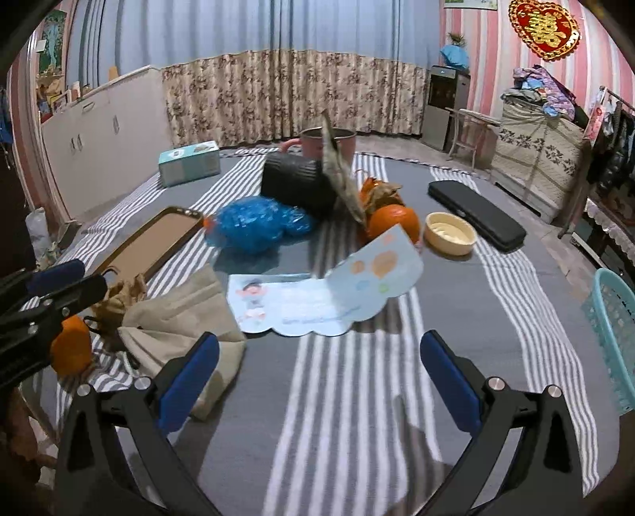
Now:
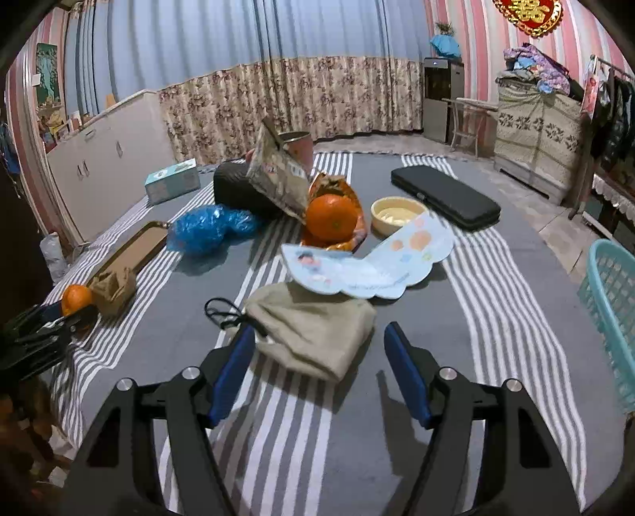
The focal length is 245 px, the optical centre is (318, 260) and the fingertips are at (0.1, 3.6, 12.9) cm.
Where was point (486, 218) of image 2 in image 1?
[516, 242]
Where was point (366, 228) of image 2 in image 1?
[421, 241]
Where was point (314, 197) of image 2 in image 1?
[373, 203]
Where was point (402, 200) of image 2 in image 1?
[448, 216]
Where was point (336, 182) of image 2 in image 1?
[395, 191]
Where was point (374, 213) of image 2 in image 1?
[430, 227]
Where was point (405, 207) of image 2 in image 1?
[451, 223]
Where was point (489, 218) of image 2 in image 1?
[518, 242]
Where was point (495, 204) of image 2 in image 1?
[522, 228]
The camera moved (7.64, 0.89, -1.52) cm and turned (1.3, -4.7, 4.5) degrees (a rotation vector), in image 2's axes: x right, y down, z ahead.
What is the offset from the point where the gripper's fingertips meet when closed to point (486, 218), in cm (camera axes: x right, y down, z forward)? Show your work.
Same point in image 1: (516, 242)
Lens distortion: too large to triangulate
Estimated depth ≈ 23.1 cm
Right of the camera ≈ 19.4 cm
Down from the camera ≈ -4.8 cm
From the fingertips = (right, down, depth) − fingertips = (19.4, -4.8, 23.1) − (0.1, 3.6, 12.9) = (19.3, -8.4, 10.2) cm
Between the fingers? no
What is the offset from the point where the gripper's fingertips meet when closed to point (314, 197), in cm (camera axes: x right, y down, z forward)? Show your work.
Same point in image 1: (373, 203)
Lens distortion: small
With the camera's turn undone = (373, 203) rotated by (-1.3, 4.7, -4.5) degrees = (390, 203)
Disparity in x = 390 − 314 = 76 px
Pixels from centre = 390 − 318 = 72 px
Depth = (focal length × move right − pixels from centre × move ahead) / disparity = (245 × 7.64 − 72 × (-1.52)) / 76 = (1871.8 − (-109.44)) / 76 = 1981.24 / 76 = 26.1 cm
Right of the camera ≈ -0.4 cm
Down from the camera ≈ -6.9 cm
From the fingertips = (right, down, depth) − fingertips = (-0.4, -6.9, 26.1) − (0.1, 3.6, 12.9) = (-0.5, -10.5, 13.2) cm
Between the fingers? no
